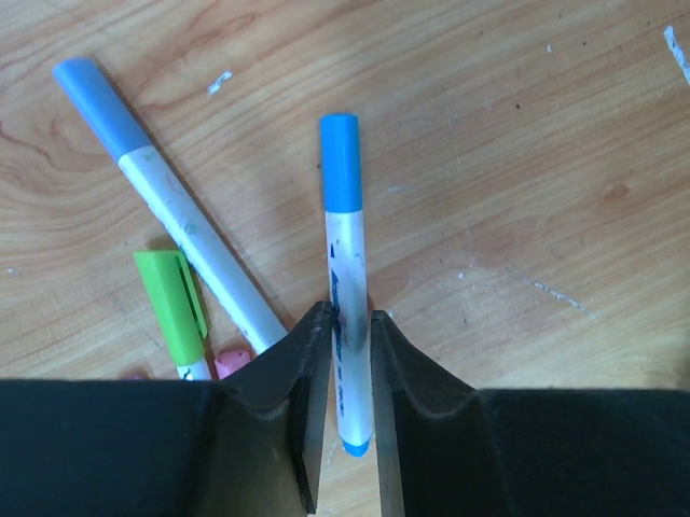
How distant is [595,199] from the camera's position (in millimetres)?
152

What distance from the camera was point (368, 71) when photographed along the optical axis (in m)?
0.136

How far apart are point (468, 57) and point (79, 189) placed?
136mm

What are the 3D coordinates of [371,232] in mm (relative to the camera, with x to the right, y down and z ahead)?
(7, -11, 149)

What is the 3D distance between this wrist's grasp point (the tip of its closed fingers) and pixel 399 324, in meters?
0.021

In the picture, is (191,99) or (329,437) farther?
(329,437)

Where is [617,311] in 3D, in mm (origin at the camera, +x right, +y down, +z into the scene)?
(104, 19, 163)

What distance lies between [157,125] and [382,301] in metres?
0.096

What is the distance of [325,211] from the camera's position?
0.145m

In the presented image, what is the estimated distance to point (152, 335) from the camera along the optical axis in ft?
0.498

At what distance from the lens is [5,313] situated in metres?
0.146

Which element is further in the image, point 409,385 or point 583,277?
point 583,277

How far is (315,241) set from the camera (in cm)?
14.8

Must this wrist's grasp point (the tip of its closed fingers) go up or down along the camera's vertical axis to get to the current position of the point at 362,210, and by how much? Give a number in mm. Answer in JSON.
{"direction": "up", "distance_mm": 36}

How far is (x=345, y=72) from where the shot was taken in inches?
5.34

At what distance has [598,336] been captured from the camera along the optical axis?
0.165 meters

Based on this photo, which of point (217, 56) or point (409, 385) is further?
point (217, 56)

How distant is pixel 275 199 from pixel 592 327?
0.131 m

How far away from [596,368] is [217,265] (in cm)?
15.2

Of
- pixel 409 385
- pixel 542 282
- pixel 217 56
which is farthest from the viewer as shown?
pixel 542 282

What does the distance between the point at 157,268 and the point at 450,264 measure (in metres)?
0.100

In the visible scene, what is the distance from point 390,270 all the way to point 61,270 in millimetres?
115

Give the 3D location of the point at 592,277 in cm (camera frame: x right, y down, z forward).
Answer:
(9.1, 0.6, 15.9)

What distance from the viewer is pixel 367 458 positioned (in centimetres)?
17.0

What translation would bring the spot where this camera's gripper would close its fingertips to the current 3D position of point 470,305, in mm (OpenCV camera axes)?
(45, -2, 8)

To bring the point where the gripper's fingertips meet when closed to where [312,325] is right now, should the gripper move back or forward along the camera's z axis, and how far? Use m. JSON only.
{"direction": "back", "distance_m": 0.030}

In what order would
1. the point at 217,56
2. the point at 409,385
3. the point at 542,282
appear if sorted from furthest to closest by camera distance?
the point at 542,282 → the point at 217,56 → the point at 409,385
